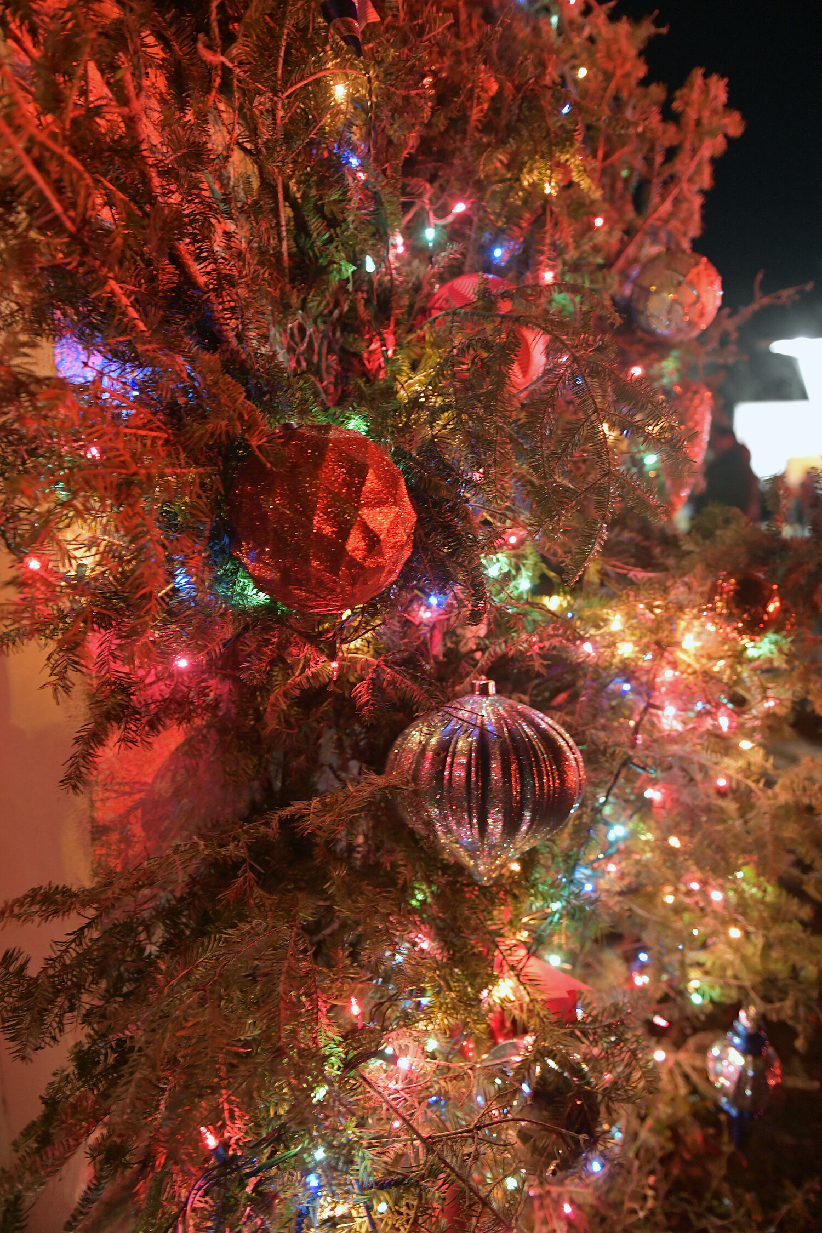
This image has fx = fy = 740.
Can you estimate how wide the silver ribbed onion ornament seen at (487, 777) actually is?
Approximately 13.8 cm
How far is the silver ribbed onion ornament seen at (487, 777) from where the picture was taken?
Approximately 52.1 cm
